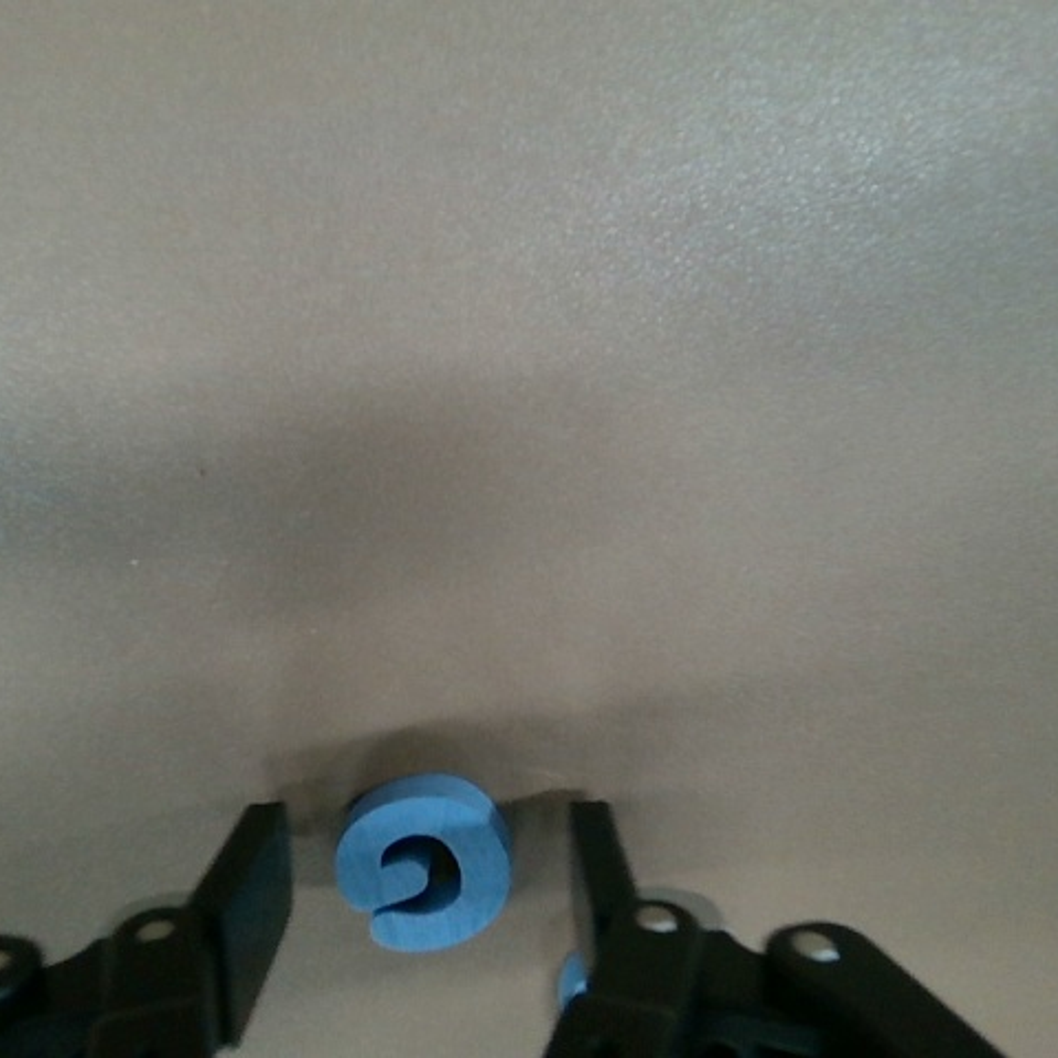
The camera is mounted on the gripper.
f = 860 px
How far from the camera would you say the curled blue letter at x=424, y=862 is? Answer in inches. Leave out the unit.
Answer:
6.2
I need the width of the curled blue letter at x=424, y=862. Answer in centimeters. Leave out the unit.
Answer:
3.2
